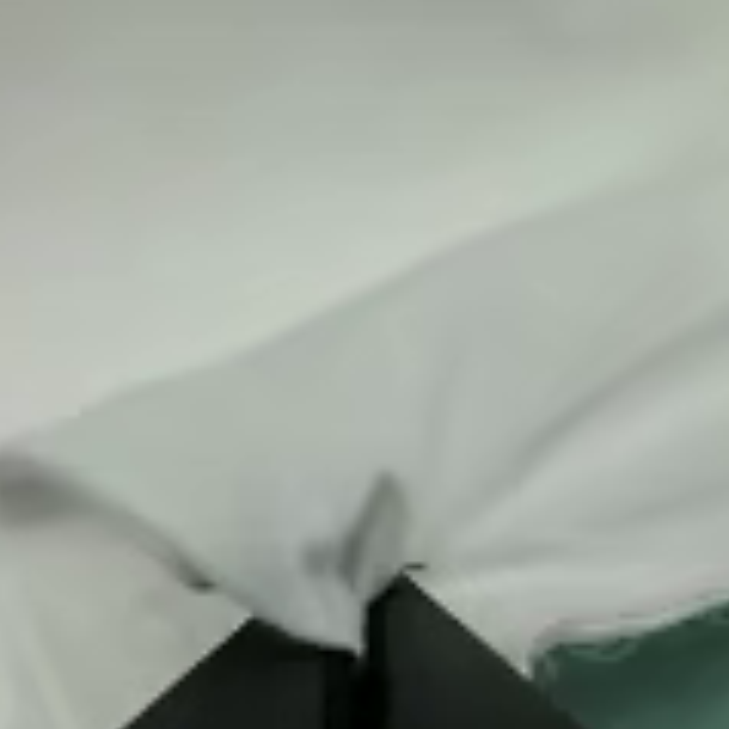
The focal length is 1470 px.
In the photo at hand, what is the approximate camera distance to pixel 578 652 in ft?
0.950

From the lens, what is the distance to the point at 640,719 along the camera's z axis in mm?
300

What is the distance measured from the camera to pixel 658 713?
303mm

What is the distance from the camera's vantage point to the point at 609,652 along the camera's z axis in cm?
29.4
